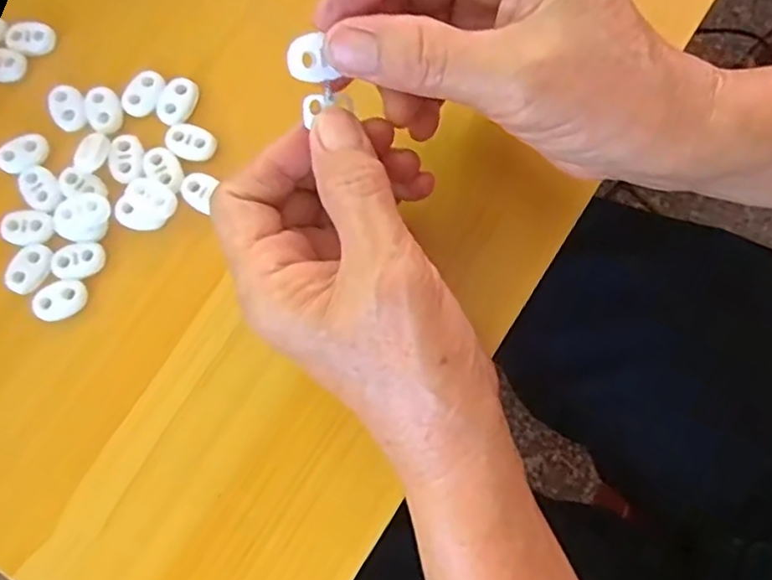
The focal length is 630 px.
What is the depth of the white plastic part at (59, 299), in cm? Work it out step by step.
Edges: (32, 311), (87, 289)
True size: about 2.5 cm
Size in pixels = sqrt((87 - 32)^2 + (311 - 289)^2) = 59 px
Distance from the camera = focal length * true size / size in pixels = 630 * 2.5 / 59 = 26.7 cm
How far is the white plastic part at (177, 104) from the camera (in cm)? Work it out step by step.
Edges: (176, 77), (176, 124)
True size: about 2.1 cm
Size in pixels = 124 - 77 = 47 px
Distance from the camera = focal length * true size / size in pixels = 630 * 2.1 / 47 = 28.1 cm
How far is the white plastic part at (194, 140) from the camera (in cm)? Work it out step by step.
Edges: (164, 142), (217, 142)
True size: about 2.3 cm
Size in pixels = 217 - 164 = 53 px
Distance from the camera = focal length * true size / size in pixels = 630 * 2.3 / 53 = 27.3 cm
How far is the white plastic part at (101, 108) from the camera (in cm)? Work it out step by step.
Edges: (103, 86), (103, 134)
True size: about 2.1 cm
Size in pixels = 134 - 86 = 48 px
Distance from the camera = focal length * true size / size in pixels = 630 * 2.1 / 48 = 27.6 cm
